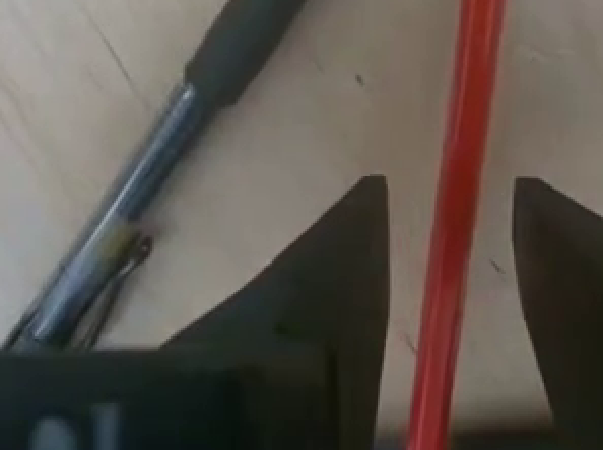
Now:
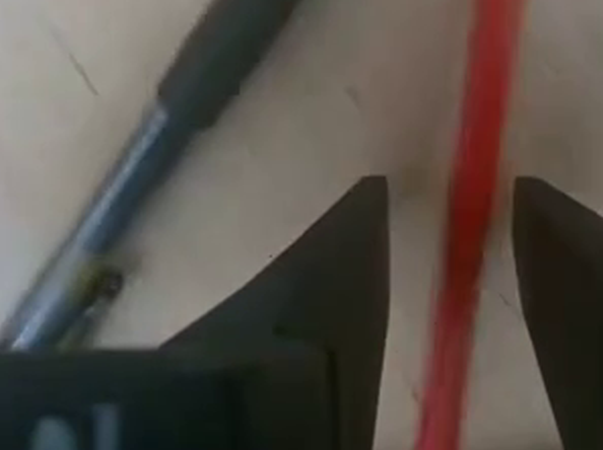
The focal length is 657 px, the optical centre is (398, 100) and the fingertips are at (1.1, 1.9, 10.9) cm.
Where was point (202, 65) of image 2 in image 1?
[225, 51]
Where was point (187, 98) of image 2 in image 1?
[212, 79]
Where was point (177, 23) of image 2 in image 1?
[202, 14]
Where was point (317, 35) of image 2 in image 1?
[326, 25]
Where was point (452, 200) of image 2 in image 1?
[446, 174]
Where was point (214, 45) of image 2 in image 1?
[235, 33]
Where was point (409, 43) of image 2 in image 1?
[407, 33]
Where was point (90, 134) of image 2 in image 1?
[124, 112]
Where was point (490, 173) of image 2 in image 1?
[479, 153]
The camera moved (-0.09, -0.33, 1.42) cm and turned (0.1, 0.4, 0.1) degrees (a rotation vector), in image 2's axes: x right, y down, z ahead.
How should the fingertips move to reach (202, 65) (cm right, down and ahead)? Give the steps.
Match in image 1: (225, 51)
Lens distortion: small
Without the rotation = (225, 51) rotated by (-0.1, -0.4, -0.1) degrees = (220, 52)
Disparity in x = 220 - 202 = 18 px
Pixels from centre = 220 - 398 = -178 px
Depth = (focal length * move right - pixels from centre * move ahead) / disparity = (657 * (-0.09) - (-178) * 1.42) / 18 = (-59.13 - (-252.76)) / 18 = 193.63 / 18 = 10.8 cm
Right of the camera = (x - centre x) * depth / focal length = (202 - 398) * 10.8 / 657 = -3.2 cm
Down from the camera = (y - centre y) * depth / focal length = (65 - 100) * 10.8 / 657 = -0.6 cm
From the fingertips = (right, down, depth) - fingertips = (-3.2, -0.6, 10.8) - (1.1, 1.9, 10.9) = (-4.3, -2.5, -0.1) cm
Between the fingers? no
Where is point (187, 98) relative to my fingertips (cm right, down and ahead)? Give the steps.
Match in image 1: (212, 79)
Lens distortion: small
Without the rotation = (212, 79) rotated by (-0.1, -0.4, -0.1) degrees = (207, 80)
Disparity in x = 207 - 187 = 20 px
Pixels from centre = 207 - 398 = -191 px
Depth = (focal length * move right - pixels from centre * move ahead) / disparity = (657 * (-0.09) - (-191) * 1.42) / 20 = (-59.13 - (-271.22)) / 20 = 212.09 / 20 = 10.6 cm
Right of the camera = (x - centre x) * depth / focal length = (187 - 398) * 10.6 / 657 = -3.4 cm
Down from the camera = (y - centre y) * depth / focal length = (98 - 100) * 10.6 / 657 = 0.0 cm
From the fingertips = (right, down, depth) - fingertips = (-3.4, 0.0, 10.6) - (1.1, 1.9, 10.9) = (-4.5, -1.9, -0.3) cm
Between the fingers? no
